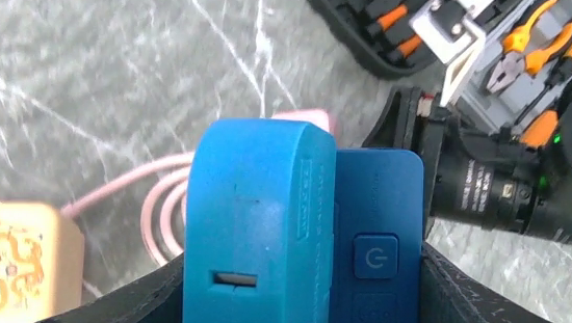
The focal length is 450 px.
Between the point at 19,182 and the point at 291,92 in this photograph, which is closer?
the point at 19,182

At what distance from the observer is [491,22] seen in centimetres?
44.1

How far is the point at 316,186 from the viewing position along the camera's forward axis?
9.6 centimetres

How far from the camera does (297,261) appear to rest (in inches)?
3.28

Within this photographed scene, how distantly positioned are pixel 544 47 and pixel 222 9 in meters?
0.323

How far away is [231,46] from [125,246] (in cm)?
18.2

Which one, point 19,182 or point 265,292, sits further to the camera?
point 19,182

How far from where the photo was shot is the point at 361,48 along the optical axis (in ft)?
1.286

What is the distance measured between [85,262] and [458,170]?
0.260 metres

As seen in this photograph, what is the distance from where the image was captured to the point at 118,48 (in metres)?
0.374

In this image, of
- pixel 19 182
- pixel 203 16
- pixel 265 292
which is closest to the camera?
pixel 265 292

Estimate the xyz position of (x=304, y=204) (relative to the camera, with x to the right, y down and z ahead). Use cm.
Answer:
(0.4, 0.8, 8.7)

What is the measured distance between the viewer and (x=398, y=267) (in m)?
0.118

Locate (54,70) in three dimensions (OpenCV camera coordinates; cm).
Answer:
(-17.0, -6.7, 36.0)

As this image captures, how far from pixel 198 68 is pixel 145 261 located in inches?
6.23

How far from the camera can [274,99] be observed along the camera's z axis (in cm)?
38.7

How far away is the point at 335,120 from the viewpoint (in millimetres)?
392

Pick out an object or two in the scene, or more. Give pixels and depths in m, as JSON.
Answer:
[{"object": "plug", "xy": [302, 275], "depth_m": 0.085}]
